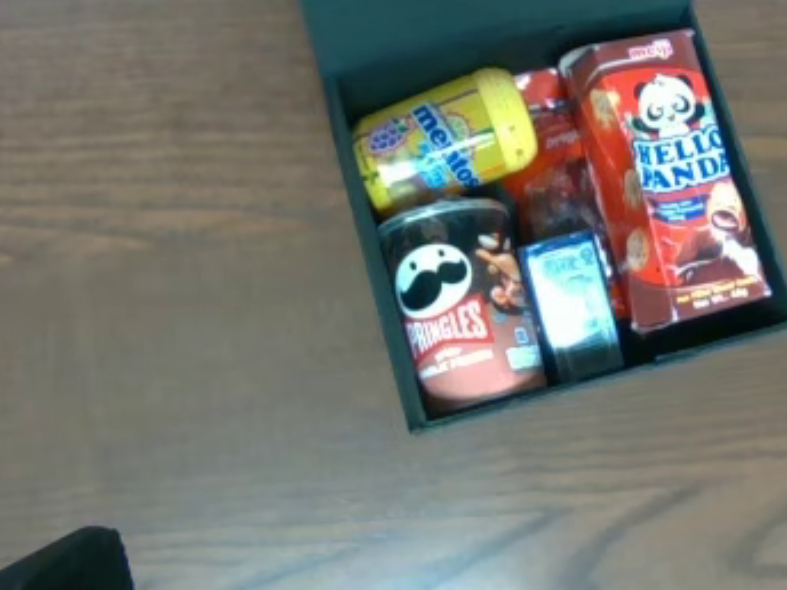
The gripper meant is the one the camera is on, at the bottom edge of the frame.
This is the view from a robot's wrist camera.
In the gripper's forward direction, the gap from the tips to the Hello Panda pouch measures 11 in.
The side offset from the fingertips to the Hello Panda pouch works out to 4 in to the right.
